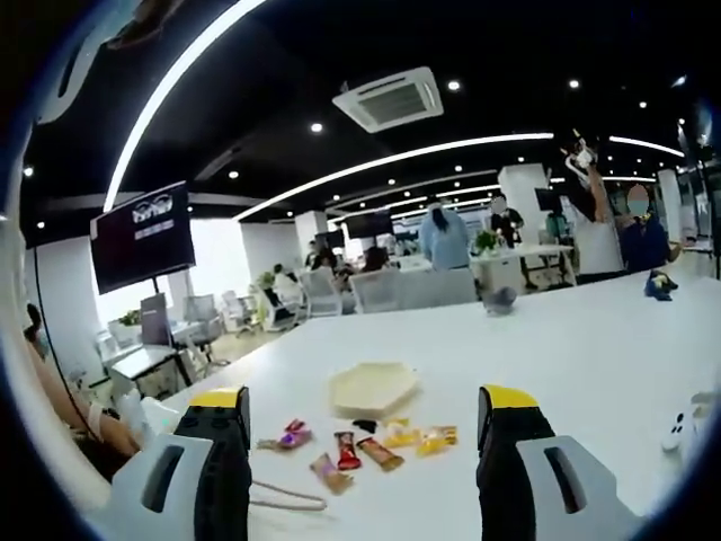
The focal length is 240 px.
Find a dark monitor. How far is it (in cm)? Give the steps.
Pixel: (364, 225)
Opposite edges: (347, 229), (391, 221)
Size in the image = sqrt((391 - 347)^2 + (229 - 221)^2) = 45 px
True size: about 59.9 cm
Depth = focal length * true size / size in the image = 240 * 59.9 / 45 = 319.5 cm
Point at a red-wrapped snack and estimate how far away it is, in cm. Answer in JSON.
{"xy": [349, 461], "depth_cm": 30.0}
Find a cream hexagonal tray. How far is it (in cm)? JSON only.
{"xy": [366, 391], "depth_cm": 51.8}
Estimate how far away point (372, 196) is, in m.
5.577
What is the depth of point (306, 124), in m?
2.656
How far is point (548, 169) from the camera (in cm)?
396.9
